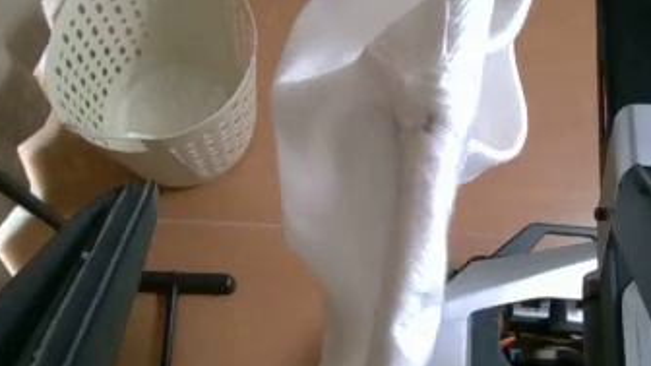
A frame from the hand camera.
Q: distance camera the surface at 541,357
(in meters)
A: Roughly 1.040 m from the viewpoint.
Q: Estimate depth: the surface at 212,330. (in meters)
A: Looks like 1.270 m.
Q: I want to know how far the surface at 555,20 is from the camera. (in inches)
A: It's roughly 57.6 in from the lens.
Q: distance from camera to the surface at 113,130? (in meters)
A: 1.317 m.
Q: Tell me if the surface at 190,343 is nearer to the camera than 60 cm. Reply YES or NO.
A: NO
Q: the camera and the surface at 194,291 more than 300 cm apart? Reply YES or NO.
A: NO
